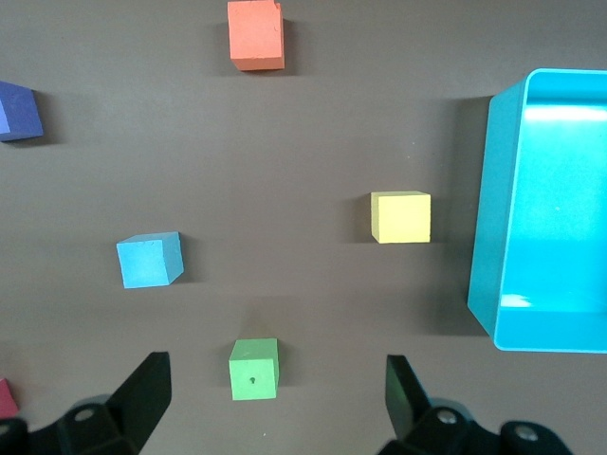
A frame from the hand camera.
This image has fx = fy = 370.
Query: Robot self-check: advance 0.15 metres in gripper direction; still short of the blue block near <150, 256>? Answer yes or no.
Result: yes
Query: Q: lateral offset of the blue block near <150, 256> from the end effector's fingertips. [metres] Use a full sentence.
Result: For the fingers to line up with the blue block near <150, 256>, the hand should shift 0.185 metres left.
